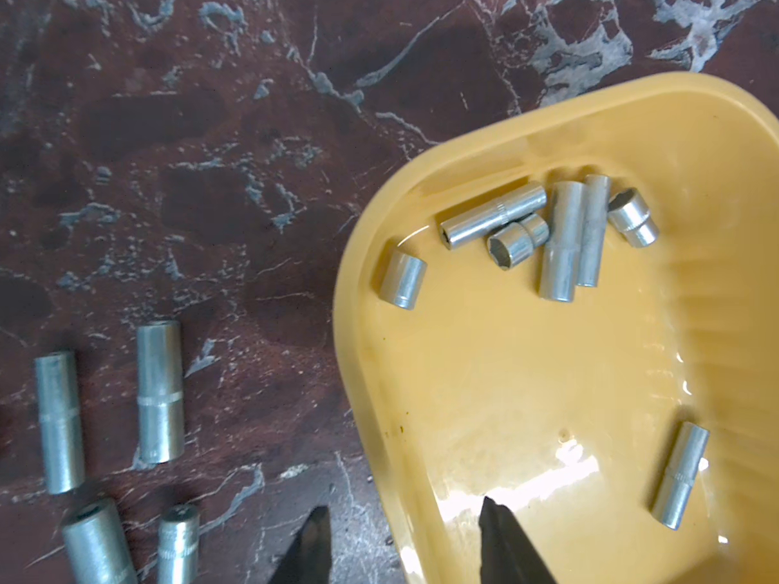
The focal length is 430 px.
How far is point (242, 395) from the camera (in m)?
0.177
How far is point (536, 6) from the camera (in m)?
0.197
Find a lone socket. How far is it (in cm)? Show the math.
Pixel: (682, 476)
Edges: (662, 523), (697, 426)
Size in the image = √((697 − 662)² + (523 − 426)²) = 103 px
True size ≈ 4.5 cm
Depth = focal length × true size / size in the image = 430 × 4.5 / 103 = 18.8 cm
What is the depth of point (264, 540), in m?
0.180
